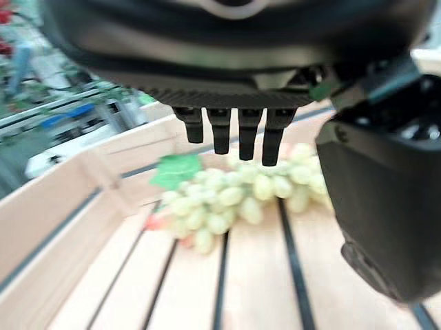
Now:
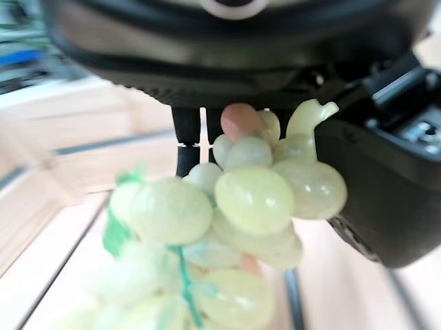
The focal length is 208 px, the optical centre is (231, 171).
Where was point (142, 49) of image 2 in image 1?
on the gripper
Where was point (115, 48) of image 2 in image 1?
on the gripper
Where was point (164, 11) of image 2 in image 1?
on the gripper
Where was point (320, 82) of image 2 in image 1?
on the gripper
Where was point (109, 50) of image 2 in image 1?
on the gripper
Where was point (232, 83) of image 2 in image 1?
on the gripper
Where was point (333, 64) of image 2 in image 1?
on the gripper
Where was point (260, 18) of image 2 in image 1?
on the gripper
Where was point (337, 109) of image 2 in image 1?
on the gripper
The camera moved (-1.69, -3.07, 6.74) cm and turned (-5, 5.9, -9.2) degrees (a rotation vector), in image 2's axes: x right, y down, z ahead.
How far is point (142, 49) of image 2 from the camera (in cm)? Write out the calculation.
Same point in image 1: it moves with the camera, so can't triangulate
Depth ≈ 5.3 cm
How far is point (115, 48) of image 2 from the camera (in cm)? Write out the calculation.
Same point in image 1: it moves with the camera, so can't triangulate
Depth ≈ 5.2 cm
